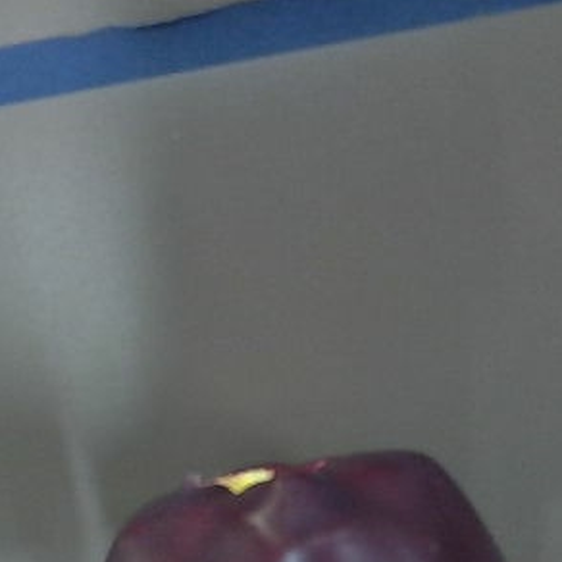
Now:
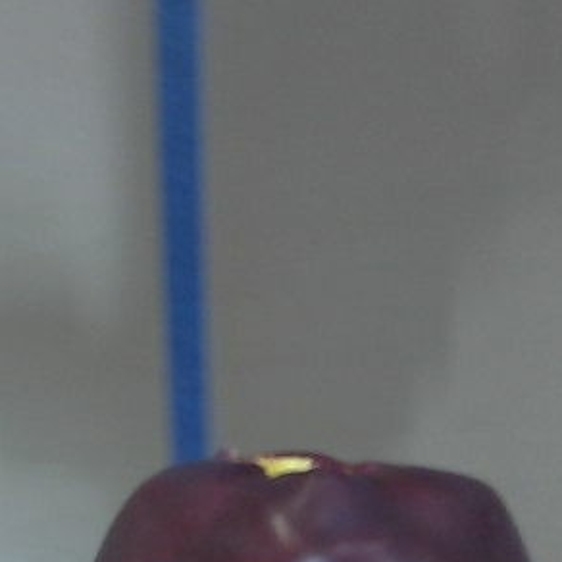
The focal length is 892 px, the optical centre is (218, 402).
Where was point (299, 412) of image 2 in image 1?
out of view
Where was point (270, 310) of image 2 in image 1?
out of view
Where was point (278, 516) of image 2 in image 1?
moved
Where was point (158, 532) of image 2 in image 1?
moved
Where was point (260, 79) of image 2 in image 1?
out of view
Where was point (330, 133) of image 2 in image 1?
out of view
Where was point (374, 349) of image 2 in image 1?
out of view
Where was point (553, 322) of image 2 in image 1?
out of view
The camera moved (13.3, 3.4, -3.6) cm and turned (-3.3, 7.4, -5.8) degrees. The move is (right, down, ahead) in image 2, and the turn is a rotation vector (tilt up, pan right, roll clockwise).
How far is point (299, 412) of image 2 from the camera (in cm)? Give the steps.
Match in image 1: out of view, so can't triangulate
Depth ≈ 22.9 cm
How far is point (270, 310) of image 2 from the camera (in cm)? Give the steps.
Match in image 1: out of view, so can't triangulate
Depth ≈ 22.0 cm
